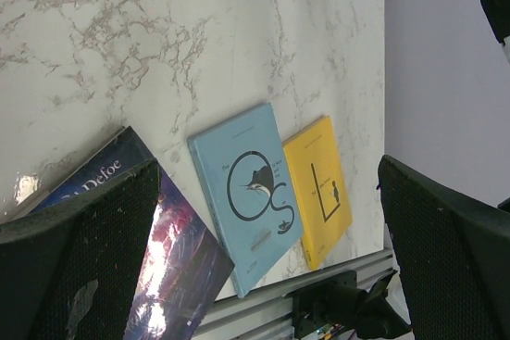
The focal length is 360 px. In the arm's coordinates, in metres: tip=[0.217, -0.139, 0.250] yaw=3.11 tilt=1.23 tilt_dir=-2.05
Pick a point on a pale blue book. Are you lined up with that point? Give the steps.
Pale blue book: at (239, 156)
Spot straight below the gripper: (46, 168)
Gap right in the picture ~ 0.218 m
Gap up in the picture ~ 0.016 m
Picture right, in the arm's axes = (cos(yaw), sin(yaw)) = (cos(3.11), sin(3.11)) = (-1.000, 0.032)
Picture up, in the arm's axes = (-sin(yaw), cos(yaw)) = (-0.032, -1.000)
Move = gap right * picture right + gap up * picture up = 0.218 * (-1.000, 0.032) + 0.016 * (-0.032, -1.000) = (-0.219, -0.009) m
Target = tip + move = (0.217, -0.139) + (-0.219, -0.009) = (-0.002, -0.148) m
Length of the move = sqrt((-0.219)**2 + (-0.009)**2) = 0.219 m
Lined up (within 0.02 m)? 0.219 >= 0.02, so no
